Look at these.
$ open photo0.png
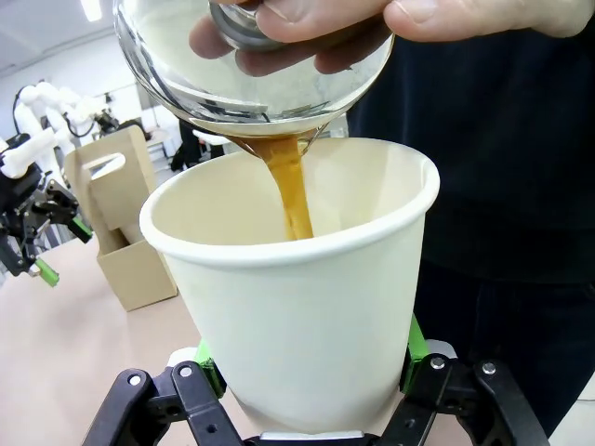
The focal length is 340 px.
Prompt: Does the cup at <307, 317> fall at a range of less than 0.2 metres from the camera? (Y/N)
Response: Y.

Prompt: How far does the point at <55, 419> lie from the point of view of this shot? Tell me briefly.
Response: 0.262 metres from the camera.

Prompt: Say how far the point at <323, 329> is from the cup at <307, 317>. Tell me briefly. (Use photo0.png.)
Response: 0.006 metres

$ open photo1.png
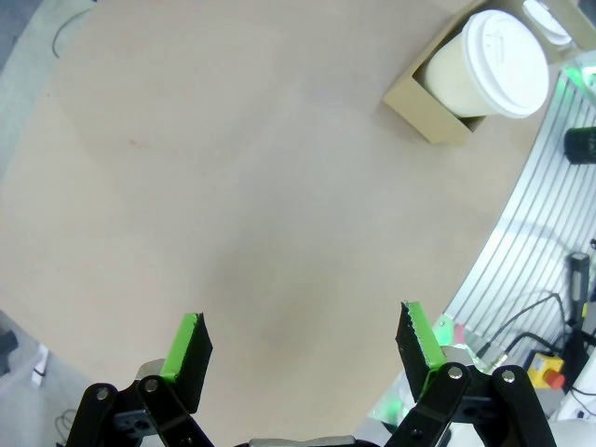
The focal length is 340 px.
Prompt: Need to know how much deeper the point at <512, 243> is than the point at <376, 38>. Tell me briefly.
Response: 0.214 metres farther.

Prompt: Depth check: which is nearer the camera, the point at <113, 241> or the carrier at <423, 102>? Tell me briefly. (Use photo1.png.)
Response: I'd say the carrier at <423, 102>.

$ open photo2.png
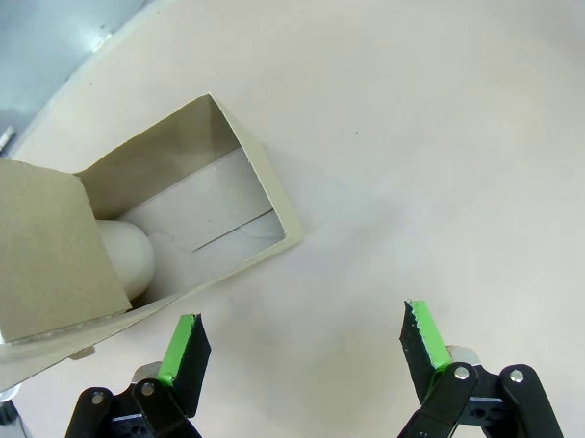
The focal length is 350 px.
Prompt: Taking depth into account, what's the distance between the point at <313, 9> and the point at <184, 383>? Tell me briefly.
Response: They're about 0.283 metres apart.

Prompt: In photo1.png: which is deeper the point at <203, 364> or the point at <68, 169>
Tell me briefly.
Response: That's the point at <68, 169>.

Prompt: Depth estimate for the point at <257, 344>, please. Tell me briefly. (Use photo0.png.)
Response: Its depth is about 0.076 metres.

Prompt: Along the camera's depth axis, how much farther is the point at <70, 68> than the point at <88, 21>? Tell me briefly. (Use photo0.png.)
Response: It's 0.762 metres deeper.

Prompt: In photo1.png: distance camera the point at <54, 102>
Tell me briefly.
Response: It's roughly 0.329 metres from the lens.

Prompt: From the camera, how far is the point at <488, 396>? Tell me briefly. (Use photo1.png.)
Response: Approximately 0.084 metres.

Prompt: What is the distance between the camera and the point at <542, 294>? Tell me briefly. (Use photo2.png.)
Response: Close to 0.211 metres.

